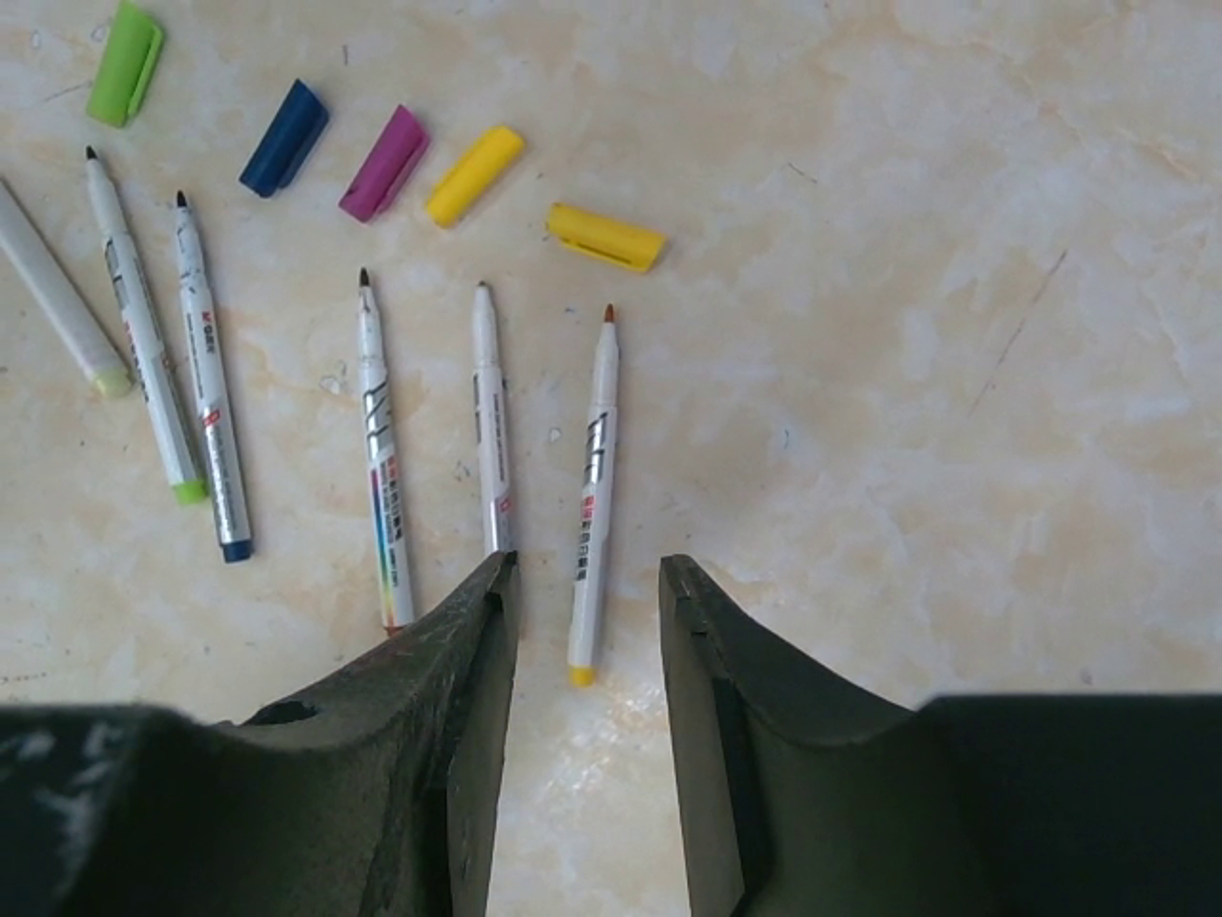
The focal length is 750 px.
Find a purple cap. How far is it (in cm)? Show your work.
Location: (401, 144)
Edges: (357, 219), (415, 120)
Size in the image = √((415 - 357)² + (219 - 120)²) = 115 px
Real size ≈ 4.0 cm
Depth = focal length · real size / size in the image = 750 · 4.0 / 115 = 26.1 cm
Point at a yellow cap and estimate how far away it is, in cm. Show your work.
Location: (499, 148)
Edges: (433, 217), (512, 132)
Size in the image = √((512 - 433)² + (217 - 132)²) = 116 px
Real size ≈ 4.0 cm
Depth = focal length · real size / size in the image = 750 · 4.0 / 116 = 25.9 cm
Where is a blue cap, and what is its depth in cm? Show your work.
Location: (298, 123)
Edges: (258, 194), (314, 95)
Size in the image = √((314 - 258)² + (194 - 95)²) = 114 px
Real size ≈ 4.0 cm
Depth = focal length · real size / size in the image = 750 · 4.0 / 114 = 26.3 cm
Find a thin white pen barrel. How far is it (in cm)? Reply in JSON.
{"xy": [375, 386], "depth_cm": 26.4}
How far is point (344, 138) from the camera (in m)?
0.27
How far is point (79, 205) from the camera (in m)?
0.28
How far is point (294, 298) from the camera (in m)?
0.27
